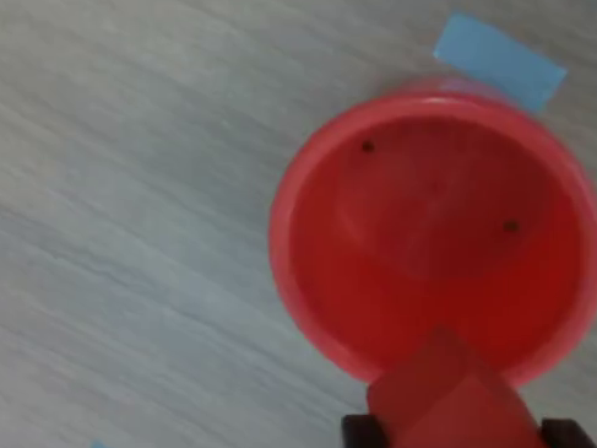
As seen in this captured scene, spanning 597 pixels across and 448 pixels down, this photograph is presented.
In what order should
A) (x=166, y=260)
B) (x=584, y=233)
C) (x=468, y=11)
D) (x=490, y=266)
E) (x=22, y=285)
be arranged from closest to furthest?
(x=584, y=233), (x=468, y=11), (x=490, y=266), (x=166, y=260), (x=22, y=285)

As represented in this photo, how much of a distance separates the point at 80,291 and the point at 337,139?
0.573 ft

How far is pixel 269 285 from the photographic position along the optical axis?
1.029 ft

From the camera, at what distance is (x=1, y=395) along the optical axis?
36.7 cm

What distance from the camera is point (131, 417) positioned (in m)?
0.35

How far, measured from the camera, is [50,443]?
37.2 centimetres

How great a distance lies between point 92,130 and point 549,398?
0.21 meters

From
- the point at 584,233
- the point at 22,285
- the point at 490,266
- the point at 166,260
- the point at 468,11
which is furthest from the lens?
the point at 22,285

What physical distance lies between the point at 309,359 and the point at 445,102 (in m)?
0.16

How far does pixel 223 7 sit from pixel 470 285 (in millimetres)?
137

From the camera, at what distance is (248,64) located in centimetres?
28.1

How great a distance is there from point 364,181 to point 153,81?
0.09m

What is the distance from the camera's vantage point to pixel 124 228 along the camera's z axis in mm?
319

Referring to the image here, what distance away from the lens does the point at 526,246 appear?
269 millimetres

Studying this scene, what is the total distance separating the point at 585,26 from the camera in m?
0.25

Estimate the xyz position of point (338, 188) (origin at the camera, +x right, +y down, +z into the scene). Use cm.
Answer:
(1.5, -1.4, 28.4)

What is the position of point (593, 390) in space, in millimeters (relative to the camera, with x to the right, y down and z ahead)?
(116, 66, 298)

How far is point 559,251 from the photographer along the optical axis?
238 millimetres

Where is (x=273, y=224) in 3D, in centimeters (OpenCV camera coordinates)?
(-0.7, 0.0, 22.3)

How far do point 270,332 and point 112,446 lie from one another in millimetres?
106

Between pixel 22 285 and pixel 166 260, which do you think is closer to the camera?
pixel 166 260

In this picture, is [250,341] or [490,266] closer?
[490,266]

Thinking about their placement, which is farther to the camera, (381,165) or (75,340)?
(75,340)
